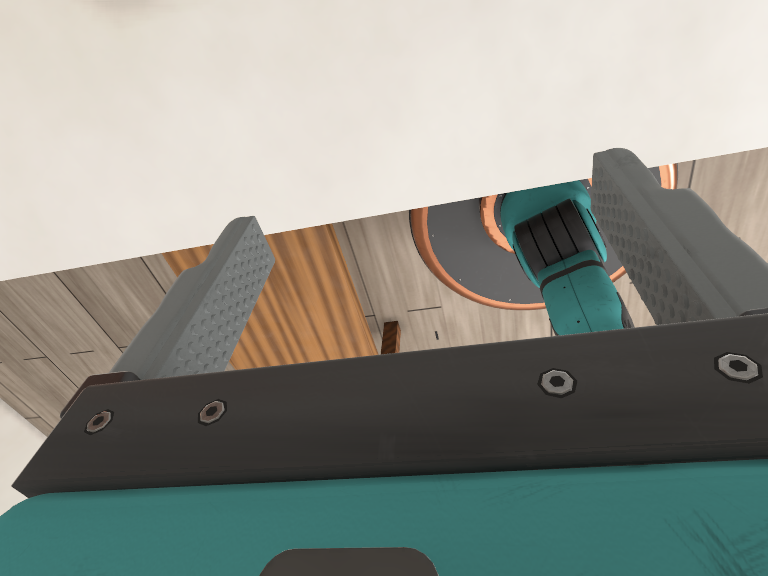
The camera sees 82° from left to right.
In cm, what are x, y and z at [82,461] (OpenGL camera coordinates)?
(-4.5, -2.6, -6.7)

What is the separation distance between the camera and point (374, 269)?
1.70 metres

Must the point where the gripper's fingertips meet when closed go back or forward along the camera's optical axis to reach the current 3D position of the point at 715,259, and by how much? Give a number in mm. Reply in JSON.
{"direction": "back", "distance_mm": 65}

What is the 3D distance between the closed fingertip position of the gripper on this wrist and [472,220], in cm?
91.7

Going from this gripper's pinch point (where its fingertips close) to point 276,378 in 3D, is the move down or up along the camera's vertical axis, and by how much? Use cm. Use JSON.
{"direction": "down", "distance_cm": 4.0}

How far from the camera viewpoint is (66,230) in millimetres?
637

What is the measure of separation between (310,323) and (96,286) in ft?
3.92

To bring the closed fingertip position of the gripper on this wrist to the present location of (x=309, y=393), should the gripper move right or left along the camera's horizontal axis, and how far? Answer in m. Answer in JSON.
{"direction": "left", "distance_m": 0.022}

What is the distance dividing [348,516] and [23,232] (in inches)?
31.42

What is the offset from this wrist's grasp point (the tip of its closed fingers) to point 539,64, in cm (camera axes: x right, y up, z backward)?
(14.9, 20.4, -30.6)

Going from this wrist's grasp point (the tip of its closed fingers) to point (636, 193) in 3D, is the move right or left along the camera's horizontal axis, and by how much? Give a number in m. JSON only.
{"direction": "right", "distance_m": 0.052}

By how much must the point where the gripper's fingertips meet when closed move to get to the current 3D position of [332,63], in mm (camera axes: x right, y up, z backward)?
(-66, 213, -321)

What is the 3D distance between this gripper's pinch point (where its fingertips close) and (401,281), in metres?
1.58

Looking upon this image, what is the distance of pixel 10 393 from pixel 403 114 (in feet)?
9.58

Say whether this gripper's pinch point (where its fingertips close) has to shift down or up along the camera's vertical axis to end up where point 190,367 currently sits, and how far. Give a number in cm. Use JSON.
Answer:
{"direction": "down", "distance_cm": 4.5}

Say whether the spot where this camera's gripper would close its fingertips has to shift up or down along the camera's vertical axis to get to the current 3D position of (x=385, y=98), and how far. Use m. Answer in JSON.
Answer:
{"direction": "up", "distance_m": 0.183}

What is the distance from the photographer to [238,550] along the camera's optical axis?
0.05 metres

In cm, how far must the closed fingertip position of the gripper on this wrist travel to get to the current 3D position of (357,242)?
148.8

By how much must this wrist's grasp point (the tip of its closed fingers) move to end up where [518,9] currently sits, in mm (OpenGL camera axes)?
(119, 243, -278)

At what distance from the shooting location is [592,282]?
0.67 metres
